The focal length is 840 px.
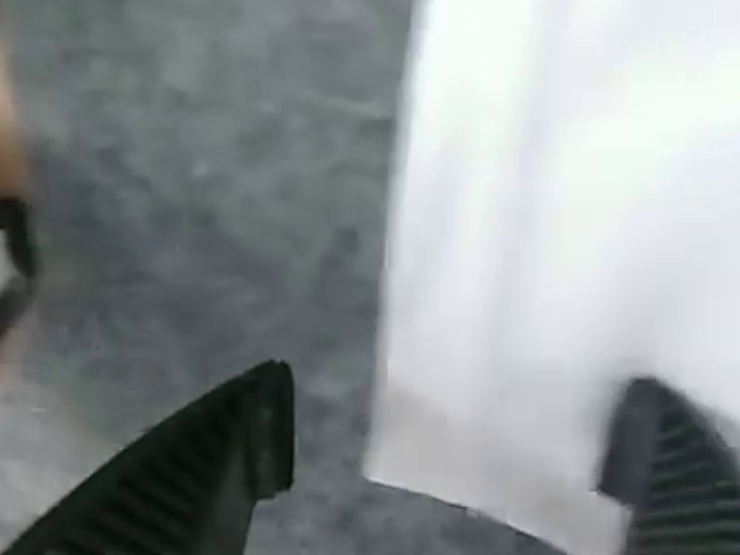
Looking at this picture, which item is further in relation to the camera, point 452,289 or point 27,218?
point 27,218

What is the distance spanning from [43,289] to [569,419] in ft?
0.357

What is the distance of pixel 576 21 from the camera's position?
4.32 inches

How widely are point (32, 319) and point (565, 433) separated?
0.372 feet

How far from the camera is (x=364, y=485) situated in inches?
6.20

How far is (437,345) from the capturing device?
0.138 m

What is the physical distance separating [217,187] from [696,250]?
0.251 ft

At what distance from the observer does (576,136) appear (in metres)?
0.115

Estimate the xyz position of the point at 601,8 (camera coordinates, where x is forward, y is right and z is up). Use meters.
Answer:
(0.108, 0.029, 0.034)

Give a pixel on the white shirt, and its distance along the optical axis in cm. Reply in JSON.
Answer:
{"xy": [664, 127], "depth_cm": 11.1}

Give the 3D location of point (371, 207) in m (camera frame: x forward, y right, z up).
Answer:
(0.134, 0.000, 0.011)

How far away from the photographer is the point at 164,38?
0.451ft

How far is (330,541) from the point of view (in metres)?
0.167

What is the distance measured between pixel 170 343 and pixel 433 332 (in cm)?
5.7

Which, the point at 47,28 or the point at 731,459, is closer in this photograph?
the point at 731,459

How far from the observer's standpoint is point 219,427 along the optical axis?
114 mm

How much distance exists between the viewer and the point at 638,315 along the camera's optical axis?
0.404 ft
